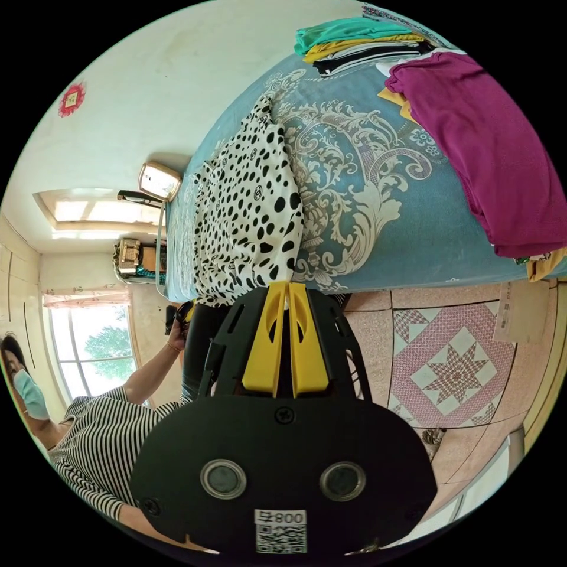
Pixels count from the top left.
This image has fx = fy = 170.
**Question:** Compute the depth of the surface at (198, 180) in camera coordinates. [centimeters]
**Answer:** Approx. 85.3 centimeters.

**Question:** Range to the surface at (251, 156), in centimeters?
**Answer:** Approx. 52.0 centimeters.

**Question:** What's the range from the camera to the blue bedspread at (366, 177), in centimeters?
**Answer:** Approx. 26.0 centimeters.

